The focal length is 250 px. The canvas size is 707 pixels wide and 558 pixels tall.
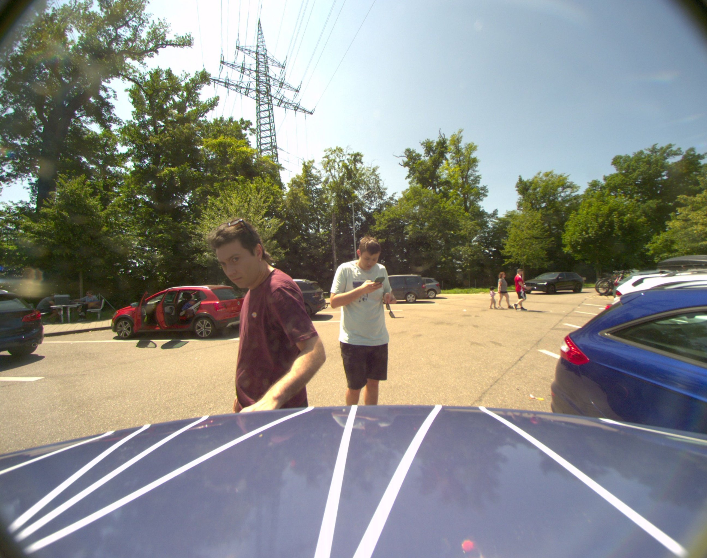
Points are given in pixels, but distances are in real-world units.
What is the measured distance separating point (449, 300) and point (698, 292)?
13704mm

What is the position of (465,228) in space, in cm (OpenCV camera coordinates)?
(1229, -593, 2769)

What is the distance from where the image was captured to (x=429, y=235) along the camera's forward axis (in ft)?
89.9

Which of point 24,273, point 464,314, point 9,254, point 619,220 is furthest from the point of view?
point 619,220

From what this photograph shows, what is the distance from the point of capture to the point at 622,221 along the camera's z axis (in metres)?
23.5

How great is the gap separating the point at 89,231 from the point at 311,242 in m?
15.0

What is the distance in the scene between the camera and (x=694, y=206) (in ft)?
46.7

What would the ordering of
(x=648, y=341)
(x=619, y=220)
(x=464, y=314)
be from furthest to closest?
(x=619, y=220), (x=464, y=314), (x=648, y=341)

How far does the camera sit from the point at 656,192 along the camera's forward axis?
49887 millimetres

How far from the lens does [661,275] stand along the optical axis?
761 cm

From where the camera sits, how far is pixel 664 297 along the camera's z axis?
328 cm

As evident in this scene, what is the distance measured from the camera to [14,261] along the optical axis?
1547 centimetres

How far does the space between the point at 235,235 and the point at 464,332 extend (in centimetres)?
1341

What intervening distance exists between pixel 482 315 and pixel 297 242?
1788 cm

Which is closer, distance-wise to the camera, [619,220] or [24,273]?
[24,273]

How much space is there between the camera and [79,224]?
479 inches

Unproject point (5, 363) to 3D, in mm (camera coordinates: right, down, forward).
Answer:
(-7942, 1864, 5636)

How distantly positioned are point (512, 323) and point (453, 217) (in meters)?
23.5

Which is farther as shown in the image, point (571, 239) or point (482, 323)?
point (571, 239)

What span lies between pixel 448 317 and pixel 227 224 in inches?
588

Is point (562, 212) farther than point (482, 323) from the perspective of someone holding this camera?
Yes

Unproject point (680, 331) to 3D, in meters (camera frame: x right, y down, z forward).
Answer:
(1.74, 0.27, 1.33)

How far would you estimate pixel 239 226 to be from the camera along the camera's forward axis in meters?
16.9
